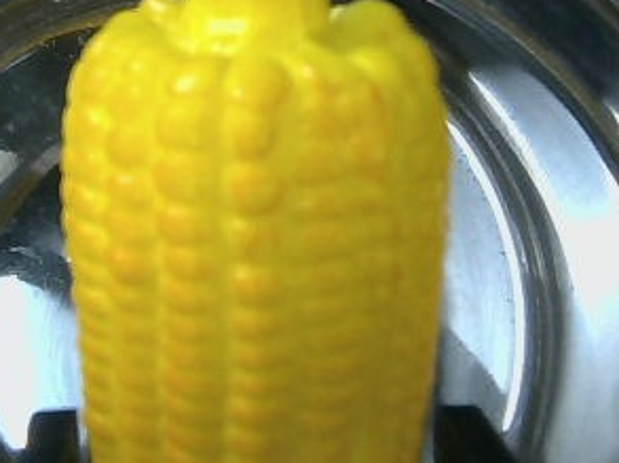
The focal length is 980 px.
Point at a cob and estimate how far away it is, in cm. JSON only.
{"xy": [254, 157], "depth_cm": 13.2}
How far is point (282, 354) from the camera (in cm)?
13.9
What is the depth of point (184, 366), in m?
0.142
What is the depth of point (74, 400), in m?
0.286
